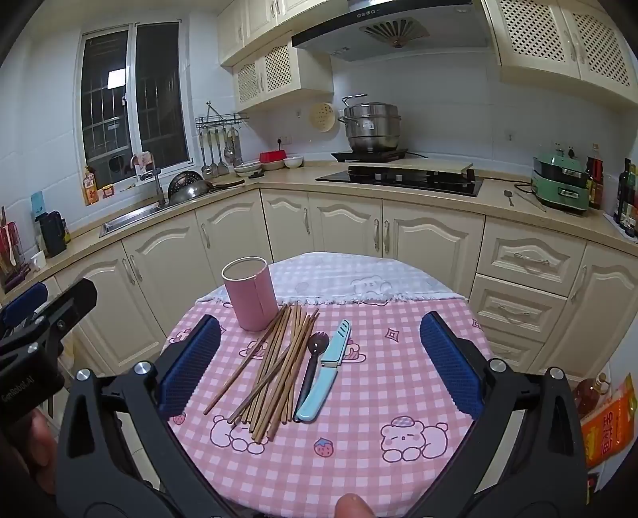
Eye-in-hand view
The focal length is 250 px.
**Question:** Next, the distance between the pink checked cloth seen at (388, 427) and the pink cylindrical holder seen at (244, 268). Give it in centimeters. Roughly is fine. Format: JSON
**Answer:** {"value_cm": 34}

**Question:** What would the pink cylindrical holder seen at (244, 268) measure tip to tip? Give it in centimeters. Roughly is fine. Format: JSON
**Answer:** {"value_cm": 13}

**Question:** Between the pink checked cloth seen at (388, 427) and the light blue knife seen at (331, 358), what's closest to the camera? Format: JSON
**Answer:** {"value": "pink checked cloth"}

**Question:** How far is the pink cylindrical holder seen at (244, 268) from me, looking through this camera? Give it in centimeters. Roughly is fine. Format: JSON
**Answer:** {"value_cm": 43}

